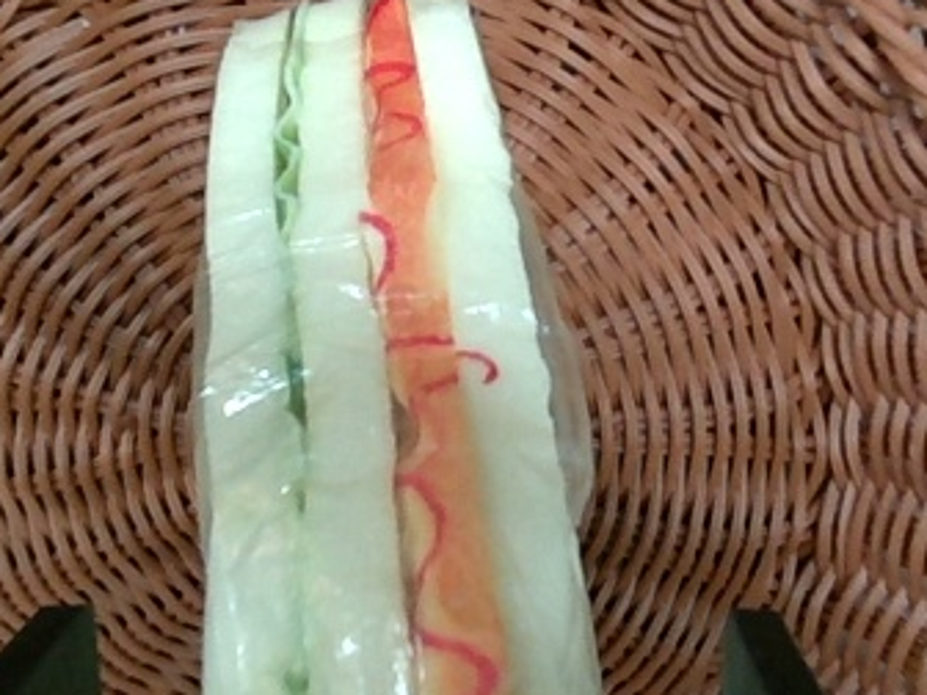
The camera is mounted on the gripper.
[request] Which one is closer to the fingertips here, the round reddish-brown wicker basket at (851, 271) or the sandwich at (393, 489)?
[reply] sandwich
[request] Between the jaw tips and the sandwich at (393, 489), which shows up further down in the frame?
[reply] the jaw tips
